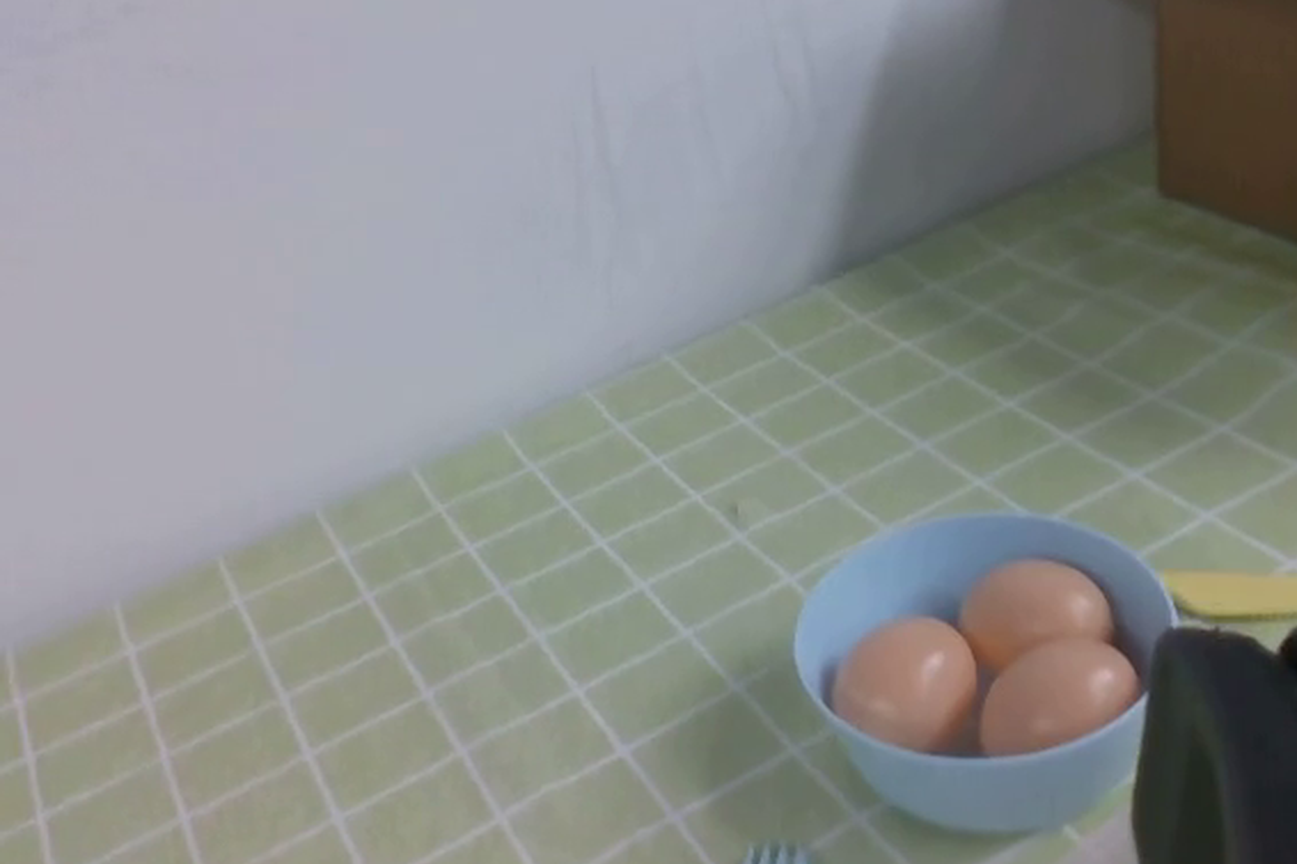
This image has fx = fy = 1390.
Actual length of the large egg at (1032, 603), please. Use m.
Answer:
0.049 meters
